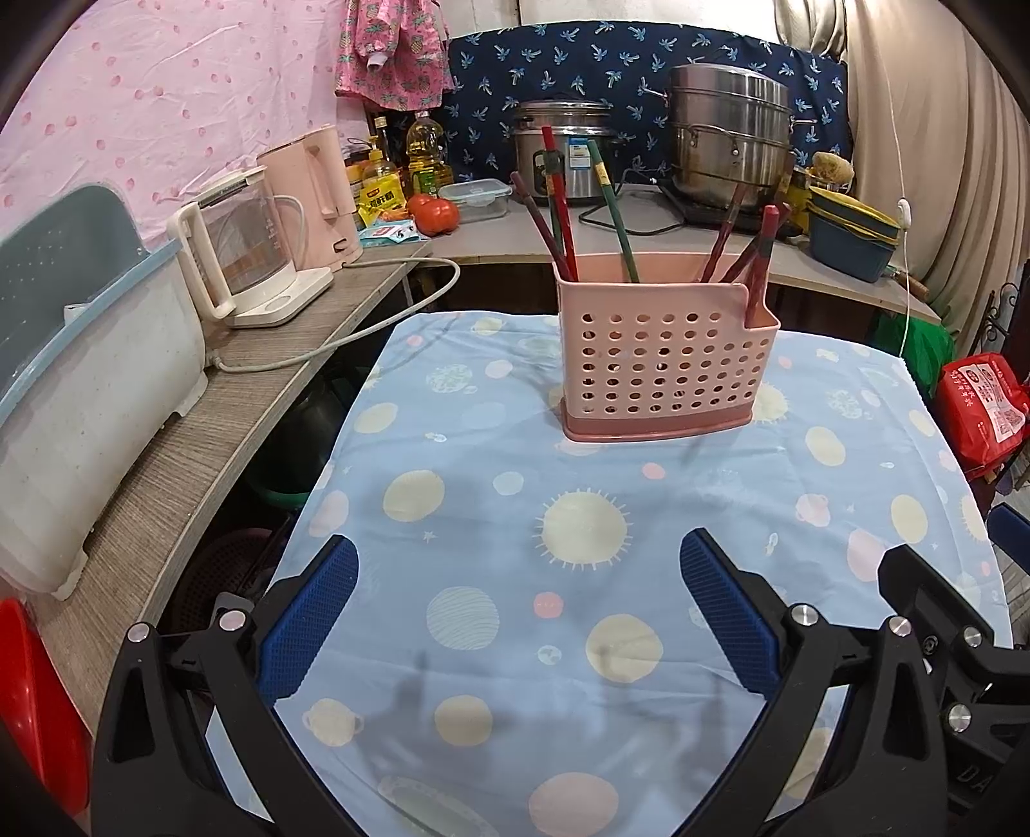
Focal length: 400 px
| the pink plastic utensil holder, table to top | 14.1 cm |
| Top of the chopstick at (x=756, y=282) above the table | 21.1 cm |
